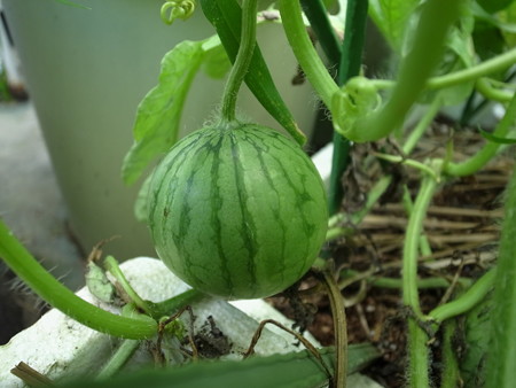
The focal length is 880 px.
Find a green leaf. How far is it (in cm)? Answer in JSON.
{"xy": [164, 106], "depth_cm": 50.0}
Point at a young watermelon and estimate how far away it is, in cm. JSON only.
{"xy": [236, 210], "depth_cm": 38.8}
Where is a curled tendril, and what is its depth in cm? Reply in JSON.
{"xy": [354, 103], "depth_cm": 37.9}
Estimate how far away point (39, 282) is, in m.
0.357
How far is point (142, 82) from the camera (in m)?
0.646
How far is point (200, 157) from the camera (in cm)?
39.7
